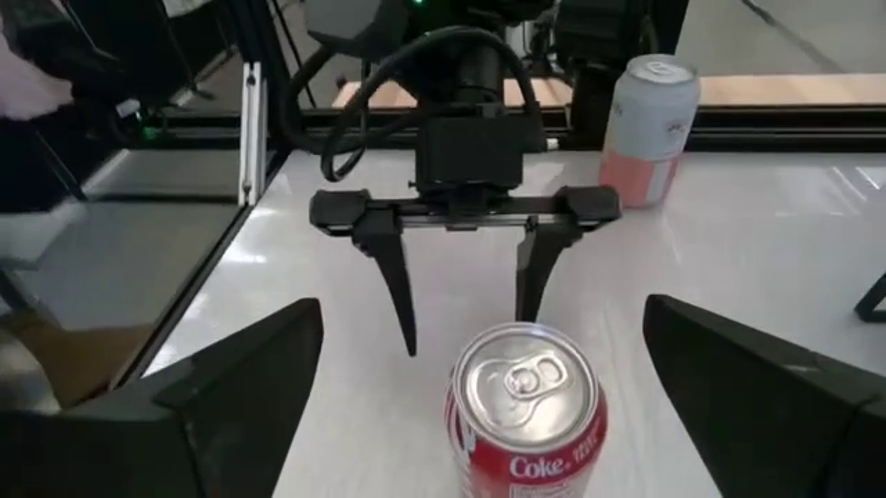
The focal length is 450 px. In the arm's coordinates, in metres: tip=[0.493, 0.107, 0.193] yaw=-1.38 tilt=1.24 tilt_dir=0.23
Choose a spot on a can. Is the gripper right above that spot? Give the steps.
Can: at (656, 94)
Spot straight below the gripper: (489, 444)
Error right in the picture ≈ 0.150 m
Error up in the picture ≈ 0.268 m
Picture right, in the arm's axes = (cos(yaw), sin(yaw)) = (cos(-1.38), sin(-1.38)) = (0.190, -0.982)
Picture up, in the arm's axes = (-sin(yaw), cos(yaw)) = (0.982, 0.190)
Move = error right × picture right + error up × picture up = 0.150 × (0.190, -0.982) + 0.268 × (0.982, 0.190) = (0.292, -0.096) m
Target = tip + move = (0.493, 0.107) + (0.292, -0.096) = (0.785, 0.011) m
Distance to move = √(0.292² + (-0.096)²) = 0.307 m
Lined up (within 0.02 m)? 0.307 ≥ 0.02, so no
